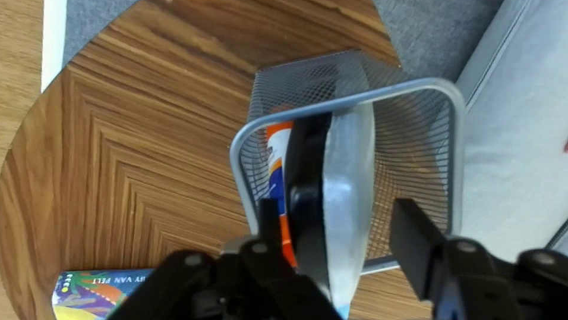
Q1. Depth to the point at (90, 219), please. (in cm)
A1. It's 32.1 centimetres away.

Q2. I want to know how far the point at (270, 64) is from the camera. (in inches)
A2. Depth: 10.7 inches.

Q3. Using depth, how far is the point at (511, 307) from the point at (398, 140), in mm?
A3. About 195 millimetres, straight-line.

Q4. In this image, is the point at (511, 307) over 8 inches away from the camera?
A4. no

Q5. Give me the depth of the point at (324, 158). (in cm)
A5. Approximately 15.3 centimetres.

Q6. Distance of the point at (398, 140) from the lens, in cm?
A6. Around 28.3 centimetres.

